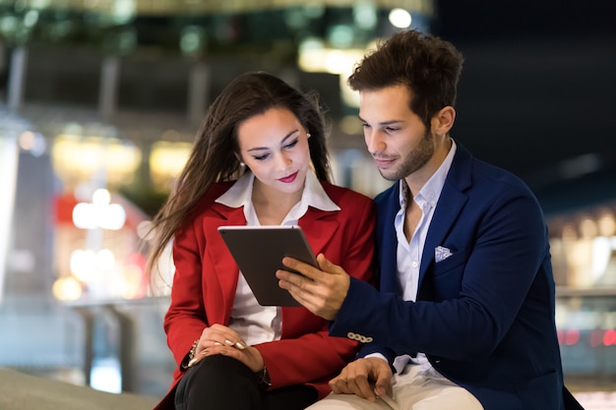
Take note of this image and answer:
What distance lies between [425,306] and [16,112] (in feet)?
54.9

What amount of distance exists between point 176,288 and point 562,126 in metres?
40.2

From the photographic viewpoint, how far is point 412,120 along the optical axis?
2.64 metres

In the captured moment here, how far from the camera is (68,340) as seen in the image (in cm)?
1116

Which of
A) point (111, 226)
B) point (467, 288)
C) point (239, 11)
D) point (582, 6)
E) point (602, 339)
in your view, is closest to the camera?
point (467, 288)

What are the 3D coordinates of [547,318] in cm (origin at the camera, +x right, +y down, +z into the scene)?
(68, 32, 260)

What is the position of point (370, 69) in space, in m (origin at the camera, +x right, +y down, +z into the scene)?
(0.19, -0.40, 2.71)

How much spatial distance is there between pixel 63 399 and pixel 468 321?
6.29 ft

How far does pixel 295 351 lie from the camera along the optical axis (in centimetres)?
283

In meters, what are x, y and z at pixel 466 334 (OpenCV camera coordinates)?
(0.41, 0.34, 2.37)

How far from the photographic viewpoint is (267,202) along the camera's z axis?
324cm

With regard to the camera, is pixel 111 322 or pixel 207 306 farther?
pixel 111 322

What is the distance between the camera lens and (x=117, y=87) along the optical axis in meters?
18.6

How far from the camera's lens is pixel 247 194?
321cm

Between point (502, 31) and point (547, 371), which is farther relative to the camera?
point (502, 31)

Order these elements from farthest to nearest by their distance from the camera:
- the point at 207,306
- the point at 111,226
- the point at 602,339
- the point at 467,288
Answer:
1. the point at 111,226
2. the point at 602,339
3. the point at 207,306
4. the point at 467,288

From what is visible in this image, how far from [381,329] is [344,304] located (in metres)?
0.12

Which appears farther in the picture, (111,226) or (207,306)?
(111,226)

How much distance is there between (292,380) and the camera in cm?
281

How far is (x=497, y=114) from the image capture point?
4184cm

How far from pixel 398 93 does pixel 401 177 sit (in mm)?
247

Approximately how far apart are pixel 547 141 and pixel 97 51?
90.3 ft

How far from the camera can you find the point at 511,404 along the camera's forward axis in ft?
8.02
